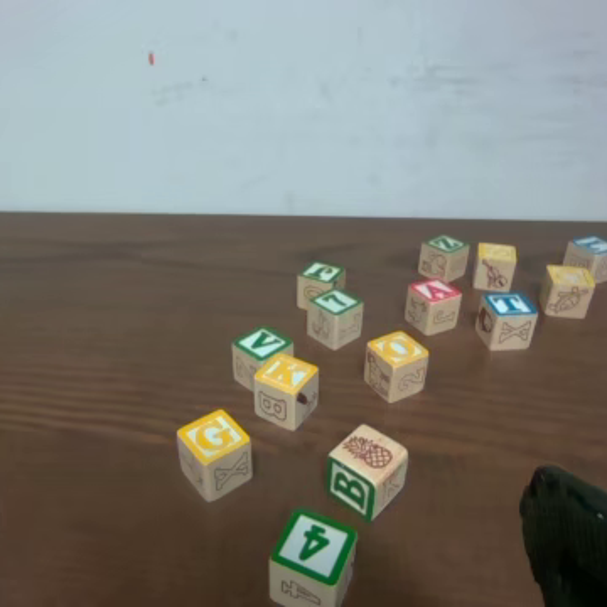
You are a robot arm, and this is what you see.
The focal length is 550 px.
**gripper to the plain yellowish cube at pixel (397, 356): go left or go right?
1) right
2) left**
1)

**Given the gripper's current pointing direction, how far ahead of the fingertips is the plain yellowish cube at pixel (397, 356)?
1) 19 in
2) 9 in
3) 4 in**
2)

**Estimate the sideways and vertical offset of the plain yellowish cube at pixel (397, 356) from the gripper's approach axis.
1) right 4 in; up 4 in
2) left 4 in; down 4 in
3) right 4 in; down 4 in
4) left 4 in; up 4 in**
3)

